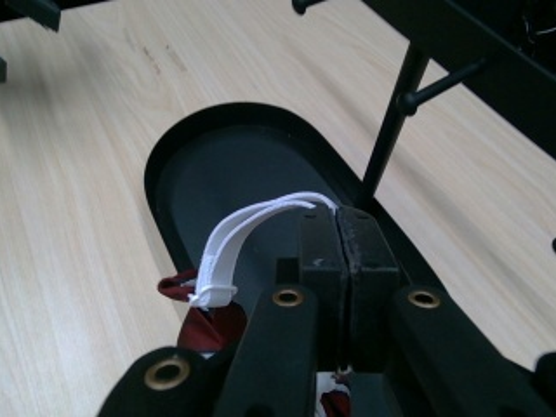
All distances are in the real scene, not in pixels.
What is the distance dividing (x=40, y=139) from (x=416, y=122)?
1.186 feet

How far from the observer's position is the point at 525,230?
31.7 centimetres

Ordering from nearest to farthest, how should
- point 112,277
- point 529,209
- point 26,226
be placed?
point 112,277, point 26,226, point 529,209

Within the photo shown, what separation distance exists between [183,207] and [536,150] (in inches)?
13.75

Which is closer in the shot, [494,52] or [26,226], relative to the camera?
[494,52]

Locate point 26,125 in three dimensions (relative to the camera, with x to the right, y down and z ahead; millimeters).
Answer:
(-233, -77, 360)

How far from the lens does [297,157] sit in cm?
34.7

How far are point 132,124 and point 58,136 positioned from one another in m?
0.066

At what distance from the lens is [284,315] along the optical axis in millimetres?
66

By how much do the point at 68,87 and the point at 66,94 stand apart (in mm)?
10

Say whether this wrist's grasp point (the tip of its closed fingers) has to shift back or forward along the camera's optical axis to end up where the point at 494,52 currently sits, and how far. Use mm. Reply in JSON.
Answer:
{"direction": "forward", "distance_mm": 23}

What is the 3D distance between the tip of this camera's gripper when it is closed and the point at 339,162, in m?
0.210

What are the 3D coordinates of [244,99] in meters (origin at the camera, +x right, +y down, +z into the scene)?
(-0.034, -0.112, 0.392)

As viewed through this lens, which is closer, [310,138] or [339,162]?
[339,162]

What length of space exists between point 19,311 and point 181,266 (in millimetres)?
111

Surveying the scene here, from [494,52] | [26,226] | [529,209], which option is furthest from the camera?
[529,209]

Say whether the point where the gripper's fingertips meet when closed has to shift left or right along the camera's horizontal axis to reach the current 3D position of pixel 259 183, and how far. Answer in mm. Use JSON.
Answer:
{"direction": "left", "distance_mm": 29}

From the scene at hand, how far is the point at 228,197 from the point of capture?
321mm

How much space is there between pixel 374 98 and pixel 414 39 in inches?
9.63

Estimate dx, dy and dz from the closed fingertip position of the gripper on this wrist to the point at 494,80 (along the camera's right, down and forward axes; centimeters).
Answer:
(6.9, -5.6, 2.9)

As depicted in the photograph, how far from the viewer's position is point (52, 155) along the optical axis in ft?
1.125

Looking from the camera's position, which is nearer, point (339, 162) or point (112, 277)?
point (112, 277)

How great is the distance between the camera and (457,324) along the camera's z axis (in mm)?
61

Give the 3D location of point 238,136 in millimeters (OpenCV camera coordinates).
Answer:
(-36, -68, 358)

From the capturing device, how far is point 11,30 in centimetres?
43.9

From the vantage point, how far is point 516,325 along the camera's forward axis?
0.888 feet

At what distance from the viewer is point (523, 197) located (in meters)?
0.337
